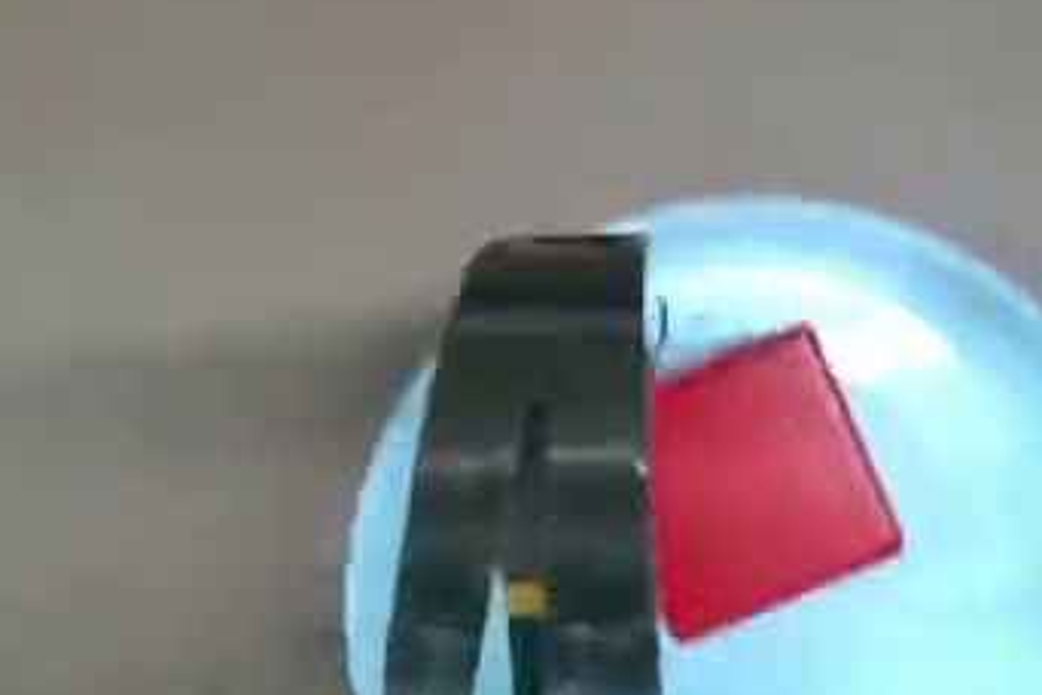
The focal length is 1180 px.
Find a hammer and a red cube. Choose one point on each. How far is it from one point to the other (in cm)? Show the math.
Hammer: at (534, 510), depth: about 11.3 cm
Red cube: at (763, 480), depth: about 22.8 cm
Difference in the image plane: about 3.2 cm
Depth difference = 22.8 - 11.3 = 11.5 cm
Total distance = sqrt(difference in the image plane^2 + depth difference^2) = sqrt(3.2^2 + 11.5^2) = 11.9 cm
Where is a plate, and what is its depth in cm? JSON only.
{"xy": [1019, 693], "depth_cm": 27.8}
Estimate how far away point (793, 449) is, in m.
0.228
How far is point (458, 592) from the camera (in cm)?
11.0
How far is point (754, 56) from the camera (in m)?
0.272
